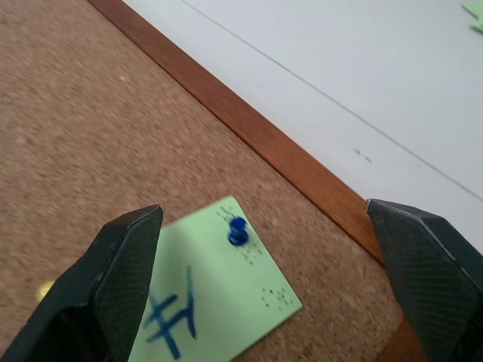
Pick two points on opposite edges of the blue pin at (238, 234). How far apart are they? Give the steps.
True size ~ 1.1 cm
Endpoints: (238, 216), (238, 245)
Size in the image = 245 - 216 = 29 px
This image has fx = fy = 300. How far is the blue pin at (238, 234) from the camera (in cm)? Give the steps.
Distance from the camera = focal length * true size / size in the image = 300 * 1.1 / 29 = 11.4 cm
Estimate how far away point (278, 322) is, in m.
0.10
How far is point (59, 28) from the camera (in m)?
0.18
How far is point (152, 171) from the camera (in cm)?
12.8
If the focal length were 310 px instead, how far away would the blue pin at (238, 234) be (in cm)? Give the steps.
Distance from the camera = focal length * true size / size in the image = 310 * 1.1 / 29 = 11.8 cm
